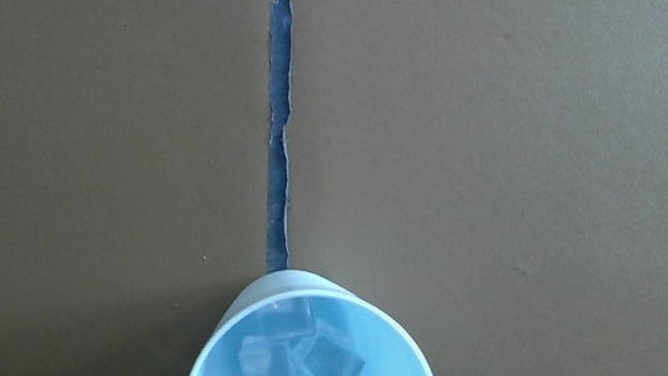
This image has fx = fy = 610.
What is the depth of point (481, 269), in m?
0.267
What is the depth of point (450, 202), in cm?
26.8
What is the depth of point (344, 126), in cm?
26.9
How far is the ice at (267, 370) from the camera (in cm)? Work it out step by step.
Real size ≈ 2.2 cm
Edges: (242, 374), (294, 366)
Size in pixels = √((294 − 242)² + (374 − 366)²) = 53 px
Depth = focal length × real size ÷ size in pixels = 610 × 2.2 ÷ 53 = 25.3 cm
